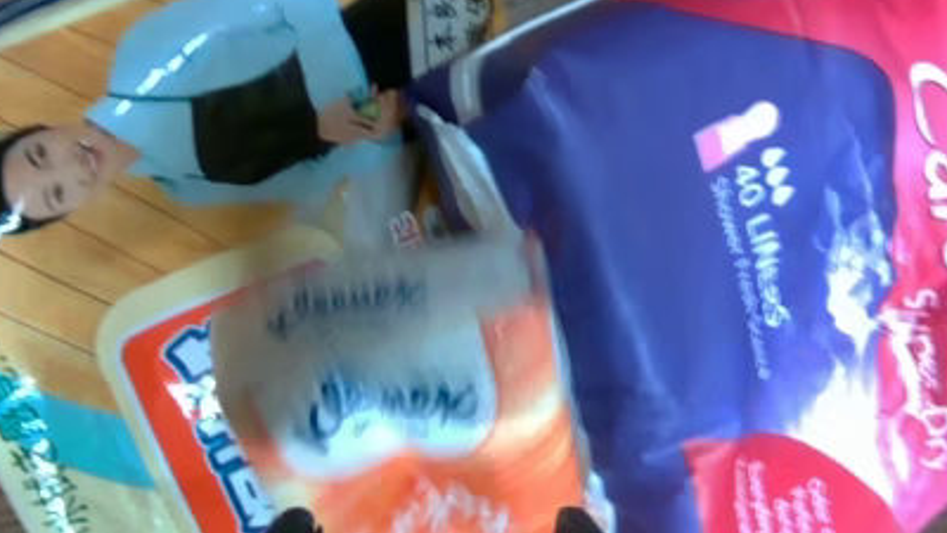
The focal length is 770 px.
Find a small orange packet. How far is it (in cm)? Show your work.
Pixel: (389, 361)
Endpoints: (261, 481), (570, 397)
Apparent size = sqrt((570 - 261)^2 + (481 - 397)^2) = 320 px
True size: about 5.1 cm
Depth = focal length * true size / apparent size = 770 * 5.1 / 320 = 12.3 cm
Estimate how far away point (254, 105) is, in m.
0.14
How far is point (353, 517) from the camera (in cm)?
12.5
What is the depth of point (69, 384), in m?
0.13
